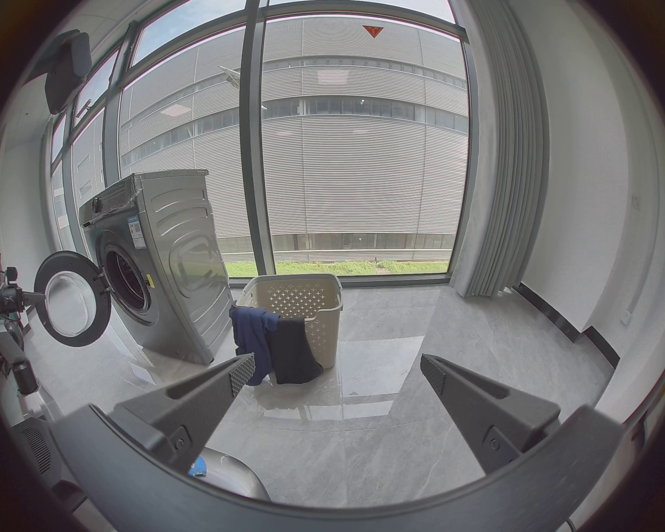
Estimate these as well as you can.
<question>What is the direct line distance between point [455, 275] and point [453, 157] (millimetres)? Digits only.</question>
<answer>846</answer>
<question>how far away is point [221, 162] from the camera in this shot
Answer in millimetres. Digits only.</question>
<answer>961</answer>
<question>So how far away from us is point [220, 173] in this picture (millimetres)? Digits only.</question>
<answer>993</answer>
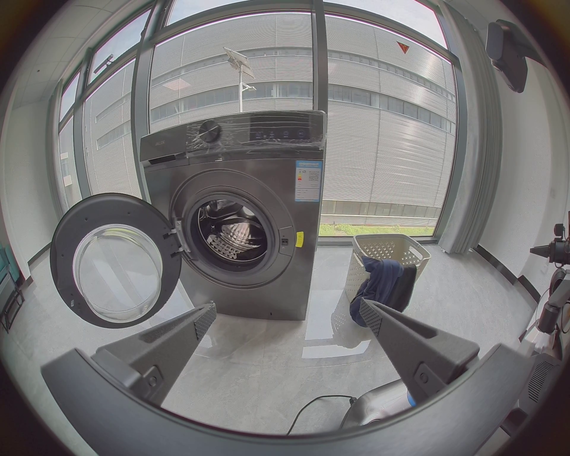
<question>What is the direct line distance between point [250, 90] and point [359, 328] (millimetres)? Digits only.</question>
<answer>1595</answer>
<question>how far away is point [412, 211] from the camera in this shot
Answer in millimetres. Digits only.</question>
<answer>1233</answer>
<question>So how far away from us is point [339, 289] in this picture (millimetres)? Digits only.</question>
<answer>872</answer>
